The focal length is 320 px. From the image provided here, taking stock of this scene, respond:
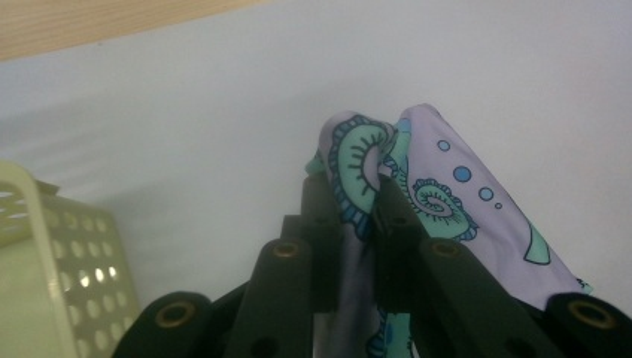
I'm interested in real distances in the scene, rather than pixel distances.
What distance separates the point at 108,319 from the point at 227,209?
0.295ft

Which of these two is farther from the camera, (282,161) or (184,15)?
(184,15)

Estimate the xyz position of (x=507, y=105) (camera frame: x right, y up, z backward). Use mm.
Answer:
(160, 61, -265)

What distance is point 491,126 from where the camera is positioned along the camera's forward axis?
26.0cm

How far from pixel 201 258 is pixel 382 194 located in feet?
0.521

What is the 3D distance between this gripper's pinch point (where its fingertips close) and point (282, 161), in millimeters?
127

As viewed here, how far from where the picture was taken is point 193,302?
60mm

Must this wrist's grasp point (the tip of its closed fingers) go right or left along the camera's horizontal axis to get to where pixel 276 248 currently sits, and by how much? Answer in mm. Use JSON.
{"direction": "left", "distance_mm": 19}

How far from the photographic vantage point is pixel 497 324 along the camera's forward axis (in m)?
0.051

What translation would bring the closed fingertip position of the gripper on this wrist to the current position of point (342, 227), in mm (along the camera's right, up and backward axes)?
(-3, -7, 23)

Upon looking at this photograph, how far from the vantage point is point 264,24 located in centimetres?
25.2

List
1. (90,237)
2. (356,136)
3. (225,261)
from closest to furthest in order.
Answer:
(356,136), (90,237), (225,261)

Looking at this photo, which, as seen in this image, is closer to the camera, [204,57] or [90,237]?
[90,237]

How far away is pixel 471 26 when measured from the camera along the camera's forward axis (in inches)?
10.89

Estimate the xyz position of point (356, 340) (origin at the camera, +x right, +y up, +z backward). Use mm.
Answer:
(12, -45, -89)

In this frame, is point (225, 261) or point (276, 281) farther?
point (225, 261)

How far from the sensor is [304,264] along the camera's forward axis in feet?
0.223

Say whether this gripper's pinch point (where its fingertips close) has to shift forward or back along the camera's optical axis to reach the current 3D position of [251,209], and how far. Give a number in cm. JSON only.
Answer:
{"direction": "forward", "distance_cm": 11.1}

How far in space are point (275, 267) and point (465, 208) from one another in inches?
4.72

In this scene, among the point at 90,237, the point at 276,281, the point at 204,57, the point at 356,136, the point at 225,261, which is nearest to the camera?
the point at 276,281

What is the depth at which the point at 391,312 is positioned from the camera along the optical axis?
8.2 cm

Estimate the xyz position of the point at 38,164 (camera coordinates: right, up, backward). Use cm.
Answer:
(-18.3, 0.9, -21.1)

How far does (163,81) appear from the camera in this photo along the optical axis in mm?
234

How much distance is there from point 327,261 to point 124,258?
0.179 meters

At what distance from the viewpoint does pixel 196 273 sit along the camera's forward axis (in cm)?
21.1

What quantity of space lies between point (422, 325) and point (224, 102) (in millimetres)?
208

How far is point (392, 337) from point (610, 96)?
0.324 m
